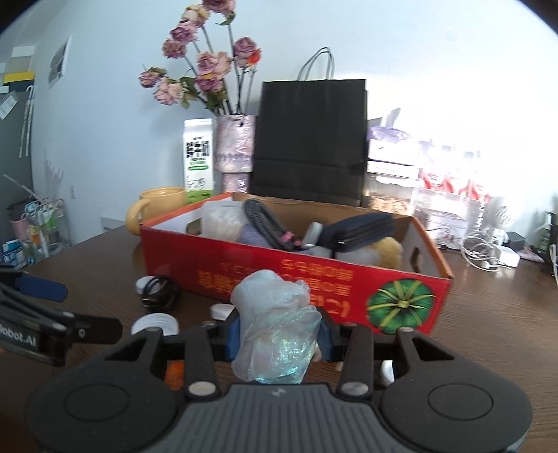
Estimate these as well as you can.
For the spot at pixel column 256, row 325 and the spot at pixel column 416, row 320, whose distance to the camera is larger?

the spot at pixel column 416, row 320

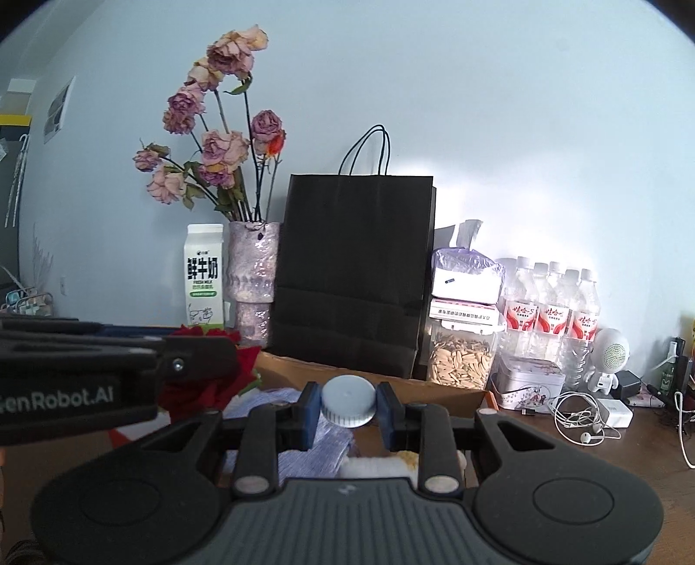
For the spot at pixel column 419, row 94 and the spot at pixel column 457, row 280, whose distance to the camera is larger?

the spot at pixel column 419, row 94

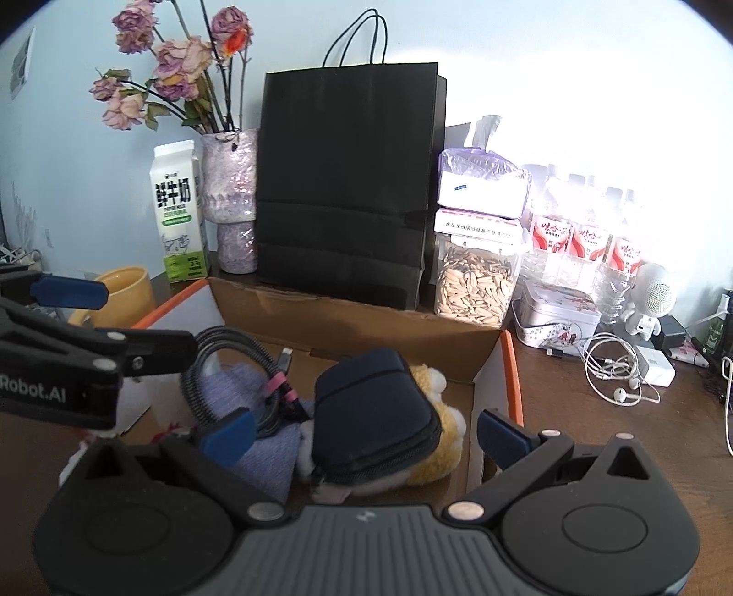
For the spot at pixel column 429, row 185 and the spot at pixel column 500, row 397, whose distance to the camera is larger?

the spot at pixel column 429, row 185

